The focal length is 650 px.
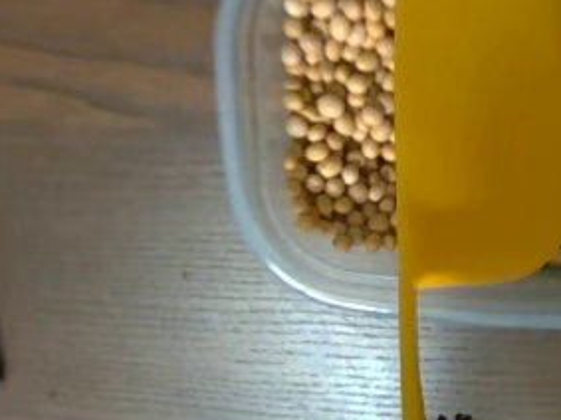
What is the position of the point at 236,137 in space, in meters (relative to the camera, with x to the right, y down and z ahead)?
(-0.011, -0.020, 0.190)

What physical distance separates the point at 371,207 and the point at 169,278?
12.3 cm

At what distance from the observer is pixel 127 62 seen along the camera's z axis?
0.269 m

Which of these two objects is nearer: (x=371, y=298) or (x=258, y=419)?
(x=371, y=298)

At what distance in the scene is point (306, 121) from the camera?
8.10 inches

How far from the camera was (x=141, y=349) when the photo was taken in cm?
31.5

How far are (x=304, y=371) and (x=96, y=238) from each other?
109 millimetres

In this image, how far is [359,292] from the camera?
7.71 inches

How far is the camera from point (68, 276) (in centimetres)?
31.1

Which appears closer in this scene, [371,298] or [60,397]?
[371,298]

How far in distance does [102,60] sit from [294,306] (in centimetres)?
12.6

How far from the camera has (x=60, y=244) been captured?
30.6cm

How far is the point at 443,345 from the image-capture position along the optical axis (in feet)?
0.899

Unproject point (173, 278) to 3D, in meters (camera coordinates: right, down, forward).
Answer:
(-0.046, 0.031, 0.297)

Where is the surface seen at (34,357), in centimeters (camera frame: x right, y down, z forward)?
(-11.6, 7.2, 33.3)

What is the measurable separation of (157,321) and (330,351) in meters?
0.081

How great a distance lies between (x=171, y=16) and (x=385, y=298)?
5.44 inches

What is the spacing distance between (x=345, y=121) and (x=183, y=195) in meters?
0.102

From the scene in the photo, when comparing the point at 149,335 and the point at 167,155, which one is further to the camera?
the point at 149,335

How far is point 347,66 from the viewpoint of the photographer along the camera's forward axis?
0.198m

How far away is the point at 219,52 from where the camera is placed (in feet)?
0.596

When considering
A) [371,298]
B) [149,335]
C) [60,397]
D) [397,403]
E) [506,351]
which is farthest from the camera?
[60,397]

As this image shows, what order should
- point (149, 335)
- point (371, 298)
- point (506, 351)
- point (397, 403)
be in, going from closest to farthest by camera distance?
point (371, 298)
point (506, 351)
point (397, 403)
point (149, 335)
